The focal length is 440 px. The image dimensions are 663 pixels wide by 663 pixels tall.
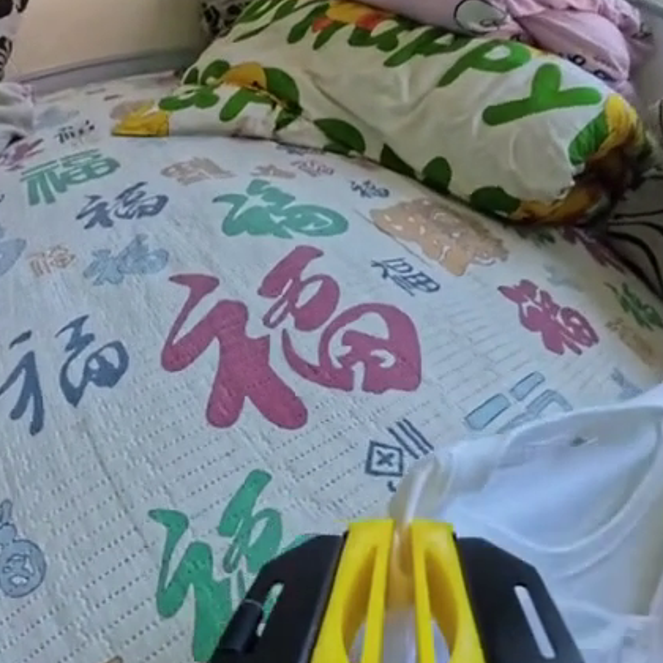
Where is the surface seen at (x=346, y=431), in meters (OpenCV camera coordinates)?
(0.012, 0.084, 0.371)

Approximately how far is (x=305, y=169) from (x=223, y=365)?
54.0 centimetres

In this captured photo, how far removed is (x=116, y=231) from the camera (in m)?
0.601

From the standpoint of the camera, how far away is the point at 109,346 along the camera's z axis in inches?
16.70

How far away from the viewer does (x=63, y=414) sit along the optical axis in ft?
1.170

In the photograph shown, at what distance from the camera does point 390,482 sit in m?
0.339

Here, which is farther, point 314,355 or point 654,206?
point 654,206

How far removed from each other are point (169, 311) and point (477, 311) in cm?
36.6

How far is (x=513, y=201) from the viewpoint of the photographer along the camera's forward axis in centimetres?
80.0

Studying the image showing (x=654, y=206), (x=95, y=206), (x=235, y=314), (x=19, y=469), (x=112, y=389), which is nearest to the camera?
(x=19, y=469)

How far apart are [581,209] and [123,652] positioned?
1117 mm

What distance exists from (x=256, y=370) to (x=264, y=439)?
79mm

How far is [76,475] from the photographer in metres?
0.312

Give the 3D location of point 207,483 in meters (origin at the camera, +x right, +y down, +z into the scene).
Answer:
(-0.096, 0.108, 0.317)

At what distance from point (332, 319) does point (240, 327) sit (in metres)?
0.096

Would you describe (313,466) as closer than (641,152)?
Yes

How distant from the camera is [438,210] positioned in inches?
31.68

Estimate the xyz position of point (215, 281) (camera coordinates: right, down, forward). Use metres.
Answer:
(-0.130, -0.061, 0.516)

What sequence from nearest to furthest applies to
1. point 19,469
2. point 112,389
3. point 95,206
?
point 19,469
point 112,389
point 95,206

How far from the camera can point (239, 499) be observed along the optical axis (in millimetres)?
310

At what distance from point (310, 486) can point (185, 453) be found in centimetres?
10.3

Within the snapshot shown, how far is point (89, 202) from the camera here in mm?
665

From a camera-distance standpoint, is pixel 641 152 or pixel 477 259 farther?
pixel 641 152
